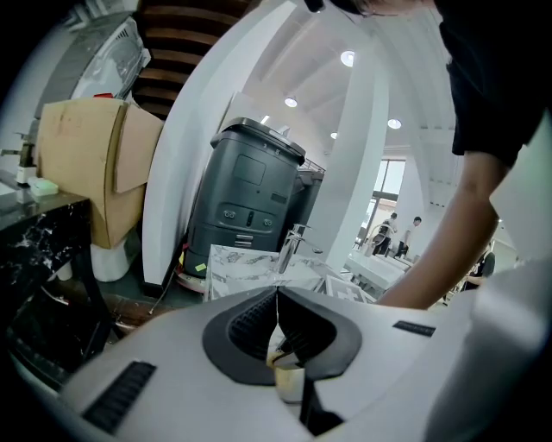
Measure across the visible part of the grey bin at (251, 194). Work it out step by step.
Actual span ≈ 52.5 cm
Edge pixels: (198, 191), (285, 214)
Span in the image = √((285 − 198)² + (214 − 191)²) = 90 px
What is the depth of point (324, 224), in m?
0.68
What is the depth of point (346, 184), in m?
0.60
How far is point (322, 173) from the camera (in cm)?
98.2
